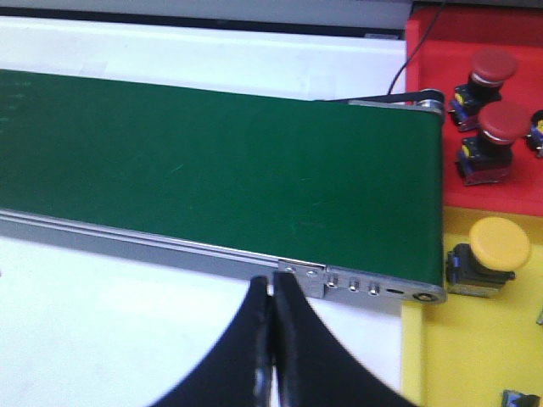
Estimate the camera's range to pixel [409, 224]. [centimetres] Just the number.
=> 29.7
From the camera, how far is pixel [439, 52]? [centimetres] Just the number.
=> 47.3
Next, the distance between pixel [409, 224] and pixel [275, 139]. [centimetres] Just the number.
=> 12.5
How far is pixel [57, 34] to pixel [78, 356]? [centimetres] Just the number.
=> 41.8
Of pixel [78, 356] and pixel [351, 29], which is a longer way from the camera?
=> pixel [351, 29]
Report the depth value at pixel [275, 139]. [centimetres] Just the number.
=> 34.6
